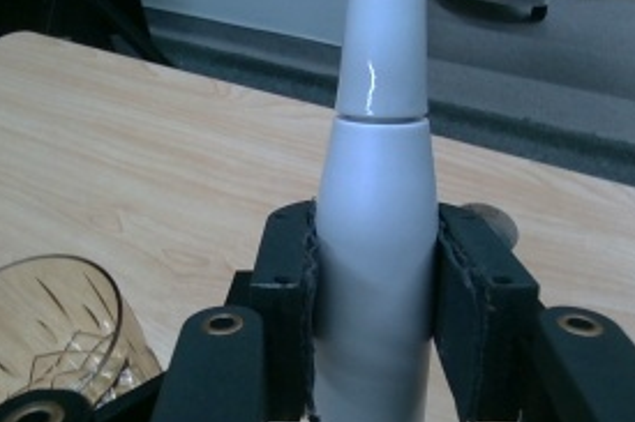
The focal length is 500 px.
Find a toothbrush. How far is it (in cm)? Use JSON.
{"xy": [375, 222], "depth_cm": 8.6}
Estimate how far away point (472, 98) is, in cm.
139.7
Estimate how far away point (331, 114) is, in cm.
44.1
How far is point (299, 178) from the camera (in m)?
0.388
